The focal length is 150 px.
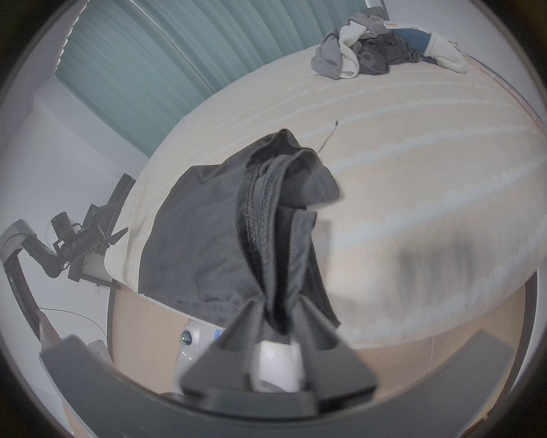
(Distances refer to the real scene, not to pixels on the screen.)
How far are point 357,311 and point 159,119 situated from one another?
2.424 meters

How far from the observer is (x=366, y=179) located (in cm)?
12.1

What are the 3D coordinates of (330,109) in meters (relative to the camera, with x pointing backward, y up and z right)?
(-0.190, 0.172, 0.089)

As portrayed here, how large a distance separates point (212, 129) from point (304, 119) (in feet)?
1.076

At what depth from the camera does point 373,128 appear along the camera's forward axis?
0.140 metres

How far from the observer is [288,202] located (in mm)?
146

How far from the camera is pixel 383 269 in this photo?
8.8 cm

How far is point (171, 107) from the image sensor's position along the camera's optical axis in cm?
128.1

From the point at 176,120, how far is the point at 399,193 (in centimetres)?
227.1

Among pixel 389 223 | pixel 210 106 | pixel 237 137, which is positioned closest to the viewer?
pixel 389 223

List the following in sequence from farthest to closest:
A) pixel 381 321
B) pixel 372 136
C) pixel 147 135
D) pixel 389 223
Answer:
pixel 147 135
pixel 372 136
pixel 389 223
pixel 381 321

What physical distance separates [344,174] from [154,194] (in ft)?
1.729

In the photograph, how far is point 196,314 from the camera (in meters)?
0.162

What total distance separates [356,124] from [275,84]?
0.369 meters

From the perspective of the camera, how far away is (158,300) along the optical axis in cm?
20.6

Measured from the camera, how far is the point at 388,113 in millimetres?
139

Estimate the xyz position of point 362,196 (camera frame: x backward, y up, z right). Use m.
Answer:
(-0.117, 0.021, 0.078)

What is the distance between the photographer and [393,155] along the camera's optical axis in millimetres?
116

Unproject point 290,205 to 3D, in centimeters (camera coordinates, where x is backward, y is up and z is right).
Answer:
(-14.6, 1.4, 1.7)

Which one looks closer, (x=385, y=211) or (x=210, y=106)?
(x=385, y=211)

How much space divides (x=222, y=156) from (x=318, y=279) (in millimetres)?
265

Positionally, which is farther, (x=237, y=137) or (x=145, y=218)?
(x=145, y=218)

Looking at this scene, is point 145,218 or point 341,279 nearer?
point 341,279
